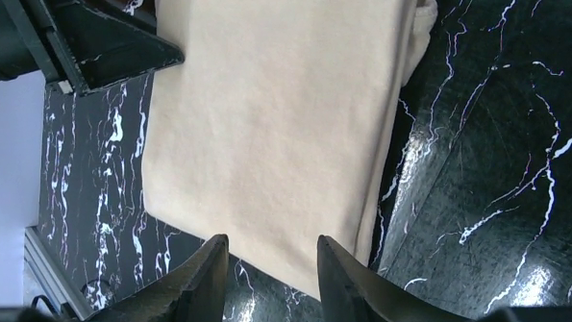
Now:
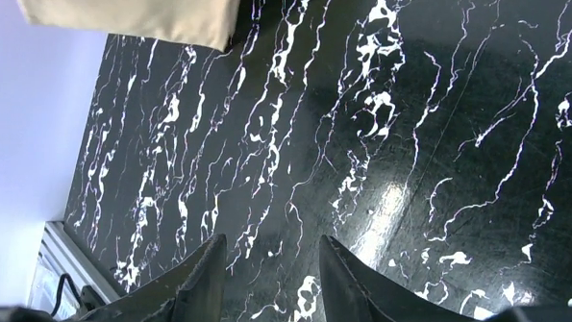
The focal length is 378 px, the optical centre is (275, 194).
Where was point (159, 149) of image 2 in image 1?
[109, 171]
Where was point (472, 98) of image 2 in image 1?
[457, 173]
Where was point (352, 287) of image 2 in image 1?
on the gripper
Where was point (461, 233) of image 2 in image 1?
out of view
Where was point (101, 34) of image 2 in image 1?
hidden
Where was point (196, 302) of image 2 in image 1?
on the gripper
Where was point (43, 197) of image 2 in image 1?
[16, 205]
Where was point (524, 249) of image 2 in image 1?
out of view
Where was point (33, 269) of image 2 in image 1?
[21, 273]
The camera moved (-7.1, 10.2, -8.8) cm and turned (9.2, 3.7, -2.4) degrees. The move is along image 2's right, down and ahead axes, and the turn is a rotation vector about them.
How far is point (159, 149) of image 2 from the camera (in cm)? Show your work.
Match in image 1: (109, 171)
Lens distortion: small
Without the rotation = (109, 171) rotated by (-9.2, -3.7, 2.4) degrees = (79, 224)
Shift in x = 79 − 159 = -80 px
Pixels from centre = 79 − 275 = -196 px
Depth = (focal length × move right − pixels from centre × move ahead) ÷ shift = (378 × (-7.1) − (-196) × (-8.8)) ÷ (-80) = (-2683.8 − 1724.8) ÷ (-80) = -4408.6 ÷ (-80) = 55.1 cm
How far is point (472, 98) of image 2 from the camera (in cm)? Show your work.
Match in image 1: (457, 173)
Lens distortion: small
Without the rotation = (457, 173) rotated by (-9.2, -3.7, 2.4) degrees = (428, 241)
Shift in y = 241 − 98 = 143 px
Pixels from centre = 241 − 194 = 47 px
Depth = (focal length × move down − pixels from centre × move ahead) ÷ shift = (378 × 10.2 − 47 × (-8.8)) ÷ 143 = (3855.6 − (-413.6)) ÷ 143 = 4269.2 ÷ 143 = 29.9 cm
